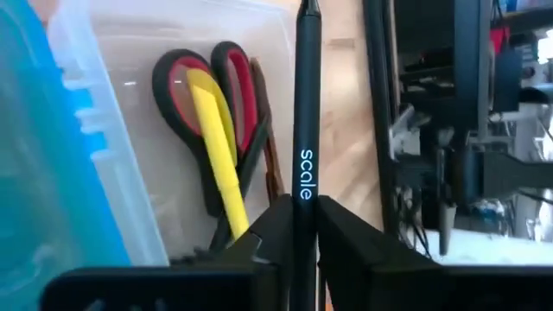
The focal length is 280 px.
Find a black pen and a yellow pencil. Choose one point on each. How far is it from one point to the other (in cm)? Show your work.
Black pen: at (304, 137), depth ≈ 10.0 cm
Yellow pencil: at (216, 148), depth ≈ 14.9 cm
Offset across the image ≈ 4.2 cm
Depth offset = 14.9 - 10.0 = 4.9 cm
Total distance = √(offset across the image² + depth offset²) = √(4.2² + 4.9²) = 6.5 cm
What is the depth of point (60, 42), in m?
0.113
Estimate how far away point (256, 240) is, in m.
0.069
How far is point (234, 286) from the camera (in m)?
0.035
